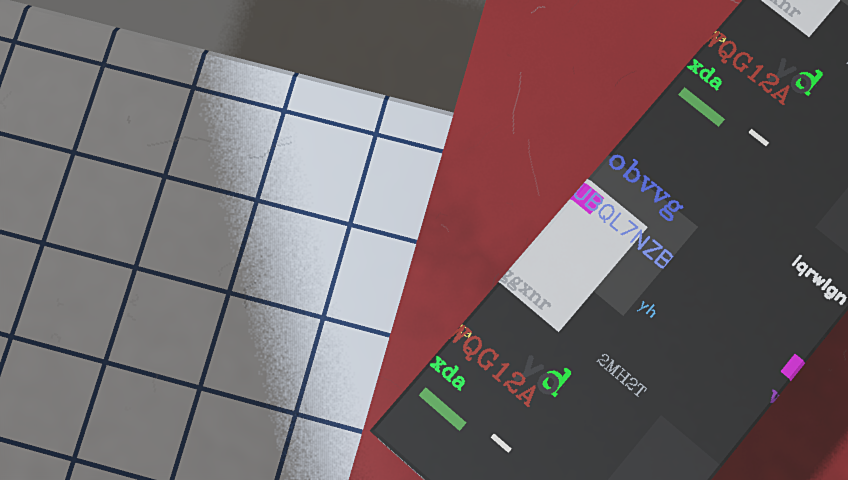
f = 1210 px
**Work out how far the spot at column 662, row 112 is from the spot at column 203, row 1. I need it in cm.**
110.4

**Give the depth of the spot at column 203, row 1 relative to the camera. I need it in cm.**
132.0

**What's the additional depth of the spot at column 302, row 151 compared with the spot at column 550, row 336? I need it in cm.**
11.3

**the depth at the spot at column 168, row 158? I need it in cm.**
38.5

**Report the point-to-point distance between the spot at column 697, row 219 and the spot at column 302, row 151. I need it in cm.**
15.0

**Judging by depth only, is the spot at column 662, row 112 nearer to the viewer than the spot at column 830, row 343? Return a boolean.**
true

